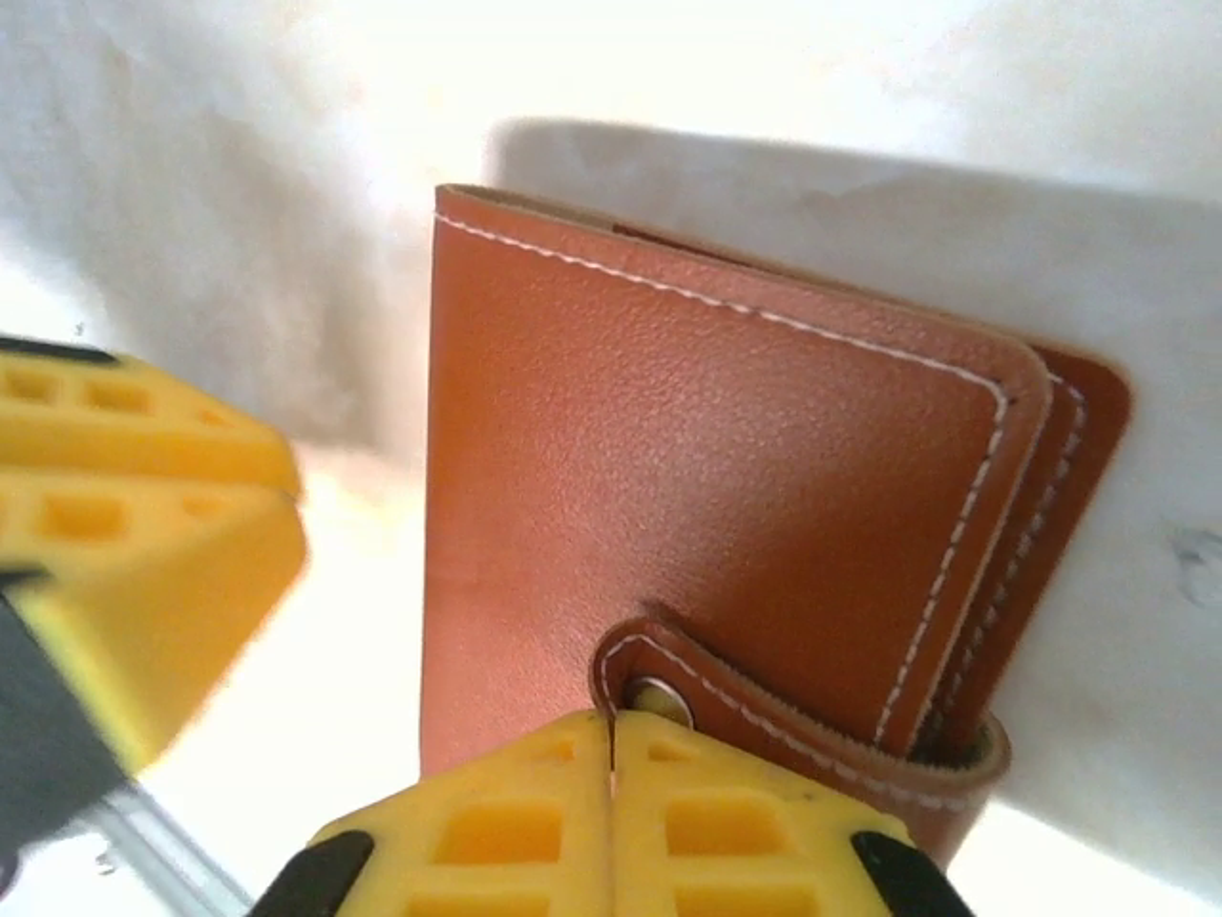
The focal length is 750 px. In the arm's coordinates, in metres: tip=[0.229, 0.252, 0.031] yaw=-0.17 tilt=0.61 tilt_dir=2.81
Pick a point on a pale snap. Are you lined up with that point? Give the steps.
Pale snap: at (659, 694)
Going straight down, the gripper lands at: (698, 666)
Offset right in the picture ≈ 0.004 m
Offset up in the picture ≈ 0.008 m (measured parallel to the ground, though from here the point appears below the landing spot)
Picture right, in the arm's axes = (cos(yaw), sin(yaw)) = (cos(-0.17), sin(-0.17)) = (0.986, -0.169)
Picture up, in the arm's axes = (-sin(yaw), cos(yaw)) = (0.169, 0.986)
Move = offset right × picture right + offset up × picture up = 0.004 × (0.986, -0.169) + 0.008 × (0.169, 0.986) = (0.005, 0.007) m
New position = tip + move = (0.229, 0.252) + (0.005, 0.007) = (0.234, 0.259) m
Length of the move = √(0.005² + 0.007²) = 0.009 m
Lined up (within 0.02 m)? 0.009 < 0.02, so yes
